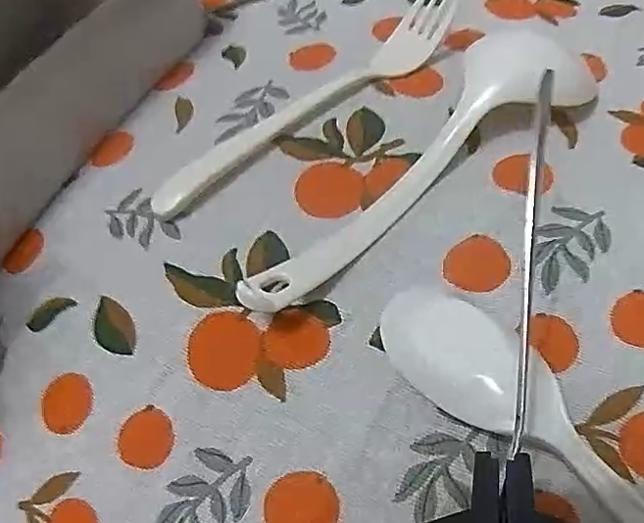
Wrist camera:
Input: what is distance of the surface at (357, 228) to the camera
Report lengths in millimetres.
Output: 198 mm
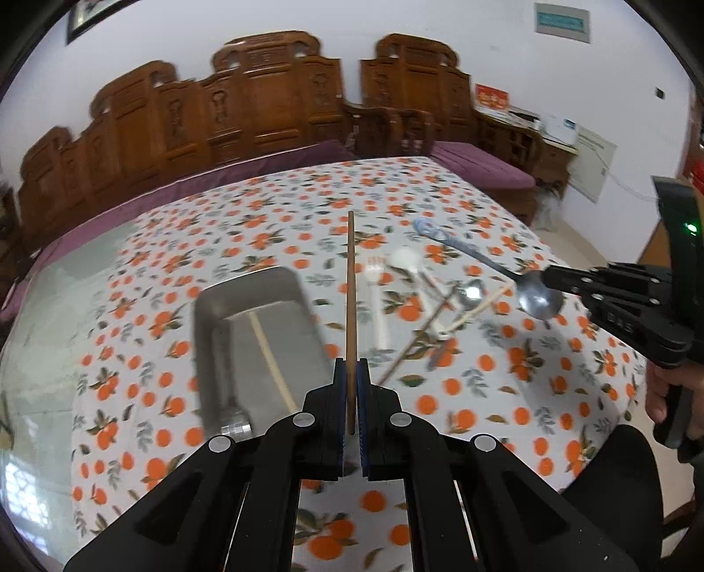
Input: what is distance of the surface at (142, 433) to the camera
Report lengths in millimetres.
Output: 203 mm
